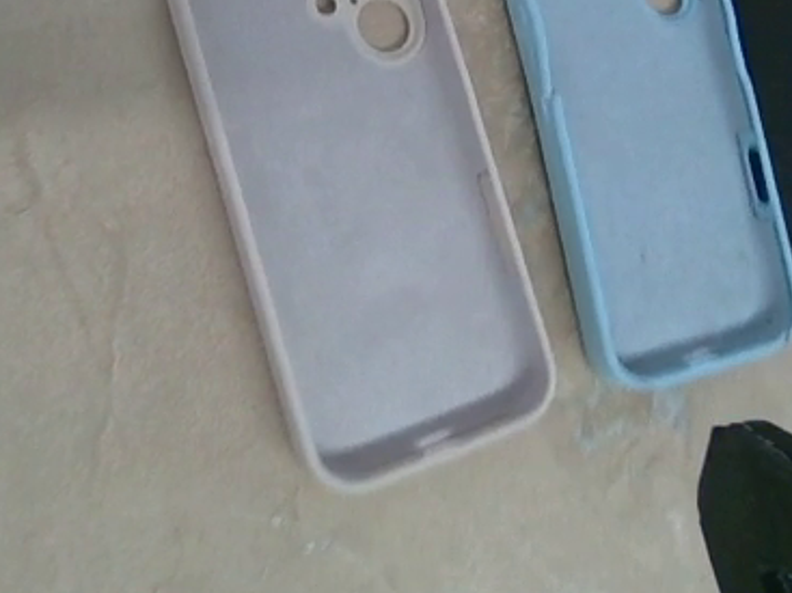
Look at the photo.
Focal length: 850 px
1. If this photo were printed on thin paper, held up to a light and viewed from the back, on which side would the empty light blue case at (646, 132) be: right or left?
left
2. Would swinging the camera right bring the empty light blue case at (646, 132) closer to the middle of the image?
yes
